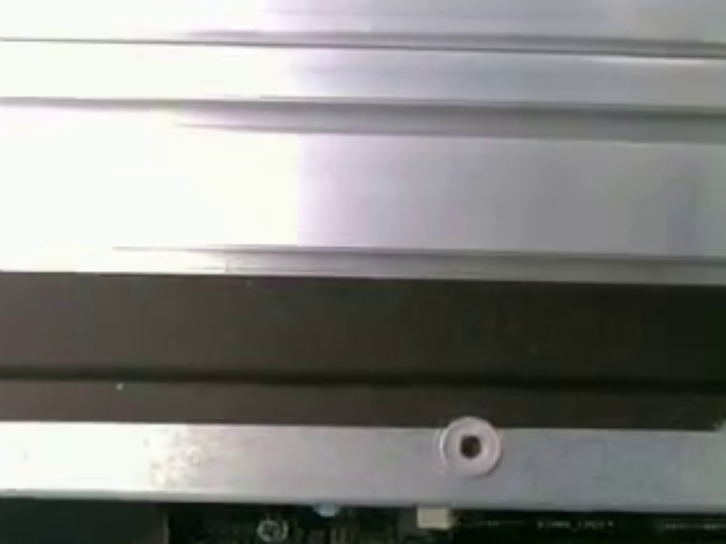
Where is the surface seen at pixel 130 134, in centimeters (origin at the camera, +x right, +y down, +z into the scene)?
(-6.1, -3.6, 25.9)

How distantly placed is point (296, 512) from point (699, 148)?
14.4 centimetres

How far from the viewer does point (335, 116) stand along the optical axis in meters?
0.254

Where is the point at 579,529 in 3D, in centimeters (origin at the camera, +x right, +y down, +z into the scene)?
(5.2, 6.2, 21.3)

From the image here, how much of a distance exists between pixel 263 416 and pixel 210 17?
20.3cm

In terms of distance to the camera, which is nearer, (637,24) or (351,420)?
(351,420)

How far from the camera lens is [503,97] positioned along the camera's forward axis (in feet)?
0.817

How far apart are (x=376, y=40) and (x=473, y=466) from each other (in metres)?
0.197

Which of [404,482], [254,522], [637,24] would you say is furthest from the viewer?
[637,24]

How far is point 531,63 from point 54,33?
128 millimetres

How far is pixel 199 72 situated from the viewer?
258 millimetres

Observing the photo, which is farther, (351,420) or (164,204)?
(164,204)

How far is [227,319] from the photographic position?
0.075 m

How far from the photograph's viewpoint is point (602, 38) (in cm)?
24.6

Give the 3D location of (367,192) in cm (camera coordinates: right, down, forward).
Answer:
(0.2, -2.1, 25.2)

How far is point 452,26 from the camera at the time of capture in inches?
9.89

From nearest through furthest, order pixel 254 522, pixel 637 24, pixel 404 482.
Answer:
pixel 404 482 < pixel 254 522 < pixel 637 24

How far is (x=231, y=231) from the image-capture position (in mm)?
255

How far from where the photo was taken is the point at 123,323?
0.076 meters

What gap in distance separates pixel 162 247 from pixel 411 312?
0.191m

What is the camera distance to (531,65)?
248 millimetres

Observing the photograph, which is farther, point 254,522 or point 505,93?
point 505,93

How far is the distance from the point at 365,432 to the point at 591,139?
0.625 ft
